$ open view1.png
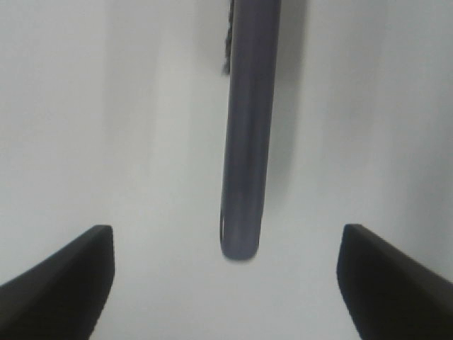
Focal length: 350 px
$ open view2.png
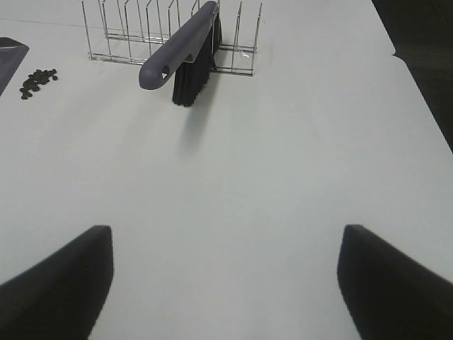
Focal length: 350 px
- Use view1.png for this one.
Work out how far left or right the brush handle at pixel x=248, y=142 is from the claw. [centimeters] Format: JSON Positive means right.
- {"right_cm": 1.5}
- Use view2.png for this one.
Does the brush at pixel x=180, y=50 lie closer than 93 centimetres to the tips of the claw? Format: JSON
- {"answer": true}
